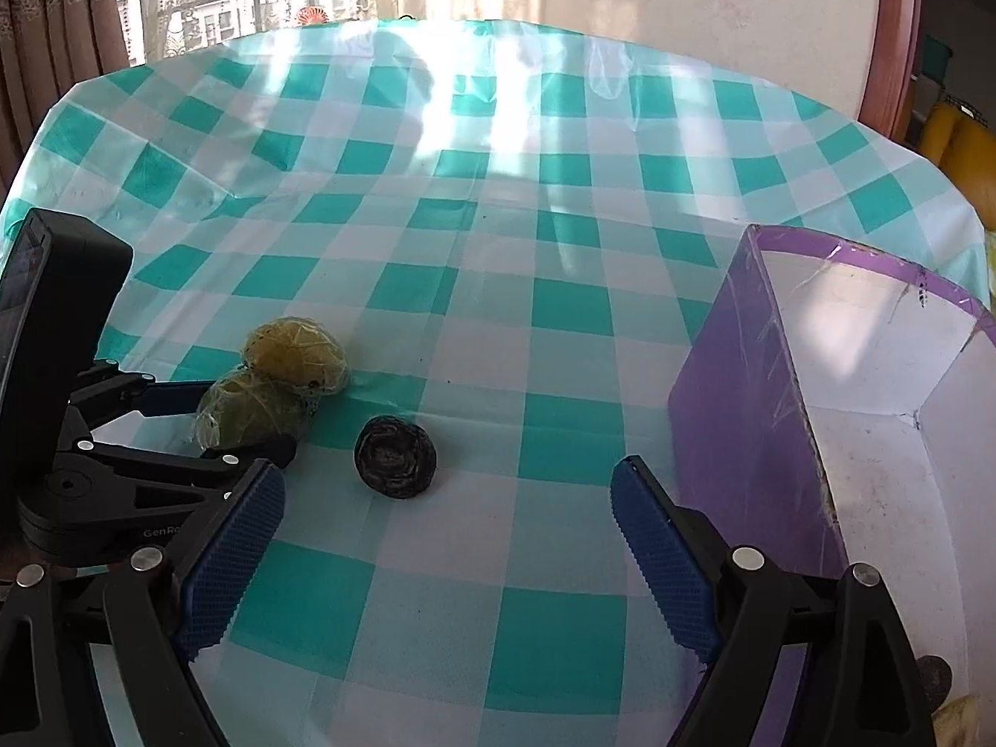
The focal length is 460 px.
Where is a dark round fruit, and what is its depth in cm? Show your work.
Position in the image: (394, 452)
Edges: (357, 443), (434, 473)
Size in the image = √((434 - 357)² + (473 - 443)²) = 83 px
Real size ≈ 3.8 cm
Distance from the camera = focal length × real size / size in the image = 460 × 3.8 / 83 = 21.1 cm
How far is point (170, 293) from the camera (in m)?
0.333
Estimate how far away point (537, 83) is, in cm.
48.3
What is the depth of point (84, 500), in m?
0.104
